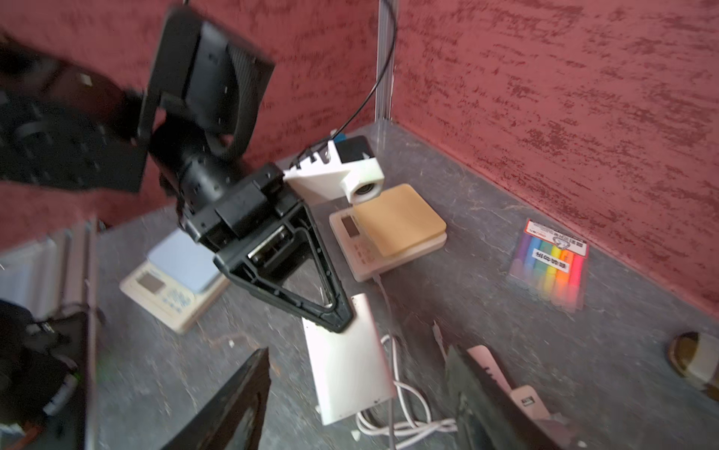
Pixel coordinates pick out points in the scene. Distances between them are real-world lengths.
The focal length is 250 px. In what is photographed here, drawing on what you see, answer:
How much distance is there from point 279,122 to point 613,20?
0.599 m

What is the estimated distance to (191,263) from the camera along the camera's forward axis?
0.390 m

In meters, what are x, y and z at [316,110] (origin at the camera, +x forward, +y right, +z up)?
(0.659, -0.101, 0.268)

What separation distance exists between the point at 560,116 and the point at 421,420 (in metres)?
0.480

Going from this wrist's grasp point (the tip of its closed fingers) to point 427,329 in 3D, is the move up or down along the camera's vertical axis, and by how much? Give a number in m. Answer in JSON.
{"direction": "down", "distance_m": 0.091}

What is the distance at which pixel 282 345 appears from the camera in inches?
13.43

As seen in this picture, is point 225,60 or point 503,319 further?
point 503,319

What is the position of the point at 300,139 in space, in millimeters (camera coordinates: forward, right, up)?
(678, -146, 203)

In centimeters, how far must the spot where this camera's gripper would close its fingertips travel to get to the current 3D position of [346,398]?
6.6

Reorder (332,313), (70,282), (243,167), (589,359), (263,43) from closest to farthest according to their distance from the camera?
1. (332,313)
2. (243,167)
3. (589,359)
4. (70,282)
5. (263,43)

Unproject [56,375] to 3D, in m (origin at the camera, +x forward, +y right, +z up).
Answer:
(0.303, -0.359, -0.175)

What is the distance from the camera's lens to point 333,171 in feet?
0.644

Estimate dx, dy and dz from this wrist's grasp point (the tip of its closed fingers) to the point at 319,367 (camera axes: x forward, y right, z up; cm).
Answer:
(5.5, -2.1, -3.1)

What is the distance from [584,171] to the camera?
0.426 m

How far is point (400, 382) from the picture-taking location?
308mm

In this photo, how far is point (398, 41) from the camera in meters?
0.638

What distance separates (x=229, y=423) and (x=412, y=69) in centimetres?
71.8

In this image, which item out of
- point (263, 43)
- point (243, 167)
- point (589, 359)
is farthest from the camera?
point (263, 43)

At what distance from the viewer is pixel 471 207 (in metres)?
0.502

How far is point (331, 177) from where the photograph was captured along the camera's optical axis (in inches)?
7.82

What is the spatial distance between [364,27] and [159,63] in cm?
59.3

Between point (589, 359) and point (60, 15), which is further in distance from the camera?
point (60, 15)

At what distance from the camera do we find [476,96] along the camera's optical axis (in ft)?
1.734

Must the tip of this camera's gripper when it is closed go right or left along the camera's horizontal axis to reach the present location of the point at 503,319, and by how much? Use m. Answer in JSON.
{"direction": "right", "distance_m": 0.209}

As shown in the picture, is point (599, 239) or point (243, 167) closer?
point (243, 167)

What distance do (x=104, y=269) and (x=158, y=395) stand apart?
25.2cm

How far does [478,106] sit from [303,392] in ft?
1.894
